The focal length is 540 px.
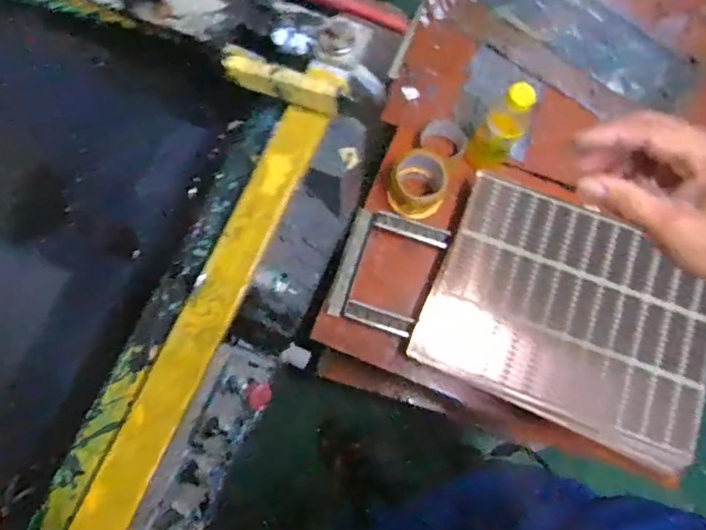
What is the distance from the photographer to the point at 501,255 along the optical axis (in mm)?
918

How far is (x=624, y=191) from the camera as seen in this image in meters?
0.332

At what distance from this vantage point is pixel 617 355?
2.940 ft

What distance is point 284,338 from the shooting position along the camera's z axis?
80.1cm

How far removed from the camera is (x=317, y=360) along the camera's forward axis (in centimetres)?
113.0

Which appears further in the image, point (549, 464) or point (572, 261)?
point (549, 464)

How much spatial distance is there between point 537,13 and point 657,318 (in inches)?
25.32

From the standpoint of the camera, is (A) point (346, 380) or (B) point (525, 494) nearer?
(B) point (525, 494)

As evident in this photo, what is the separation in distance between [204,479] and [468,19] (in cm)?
93.8

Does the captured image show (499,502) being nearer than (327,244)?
No

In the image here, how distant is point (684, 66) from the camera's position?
3.686 feet

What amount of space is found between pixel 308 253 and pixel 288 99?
31.5 centimetres

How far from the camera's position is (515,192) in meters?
0.922

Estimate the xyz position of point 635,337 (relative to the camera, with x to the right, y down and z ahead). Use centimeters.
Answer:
(46.5, 12.0, 89.7)

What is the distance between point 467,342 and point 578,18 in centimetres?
69.5

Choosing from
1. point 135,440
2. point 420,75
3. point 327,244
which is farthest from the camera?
point 420,75

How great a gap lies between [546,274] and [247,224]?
585 mm

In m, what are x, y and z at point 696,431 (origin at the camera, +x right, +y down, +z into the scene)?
(0.544, 0.264, 0.865)

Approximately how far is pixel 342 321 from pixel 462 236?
0.816 feet

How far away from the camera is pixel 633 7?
3.760ft

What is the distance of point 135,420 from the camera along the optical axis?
46.1 centimetres

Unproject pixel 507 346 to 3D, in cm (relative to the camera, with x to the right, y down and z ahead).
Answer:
(25.0, 13.3, 88.5)

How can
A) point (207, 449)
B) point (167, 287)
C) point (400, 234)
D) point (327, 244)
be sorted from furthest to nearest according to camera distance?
point (400, 234)
point (327, 244)
point (207, 449)
point (167, 287)
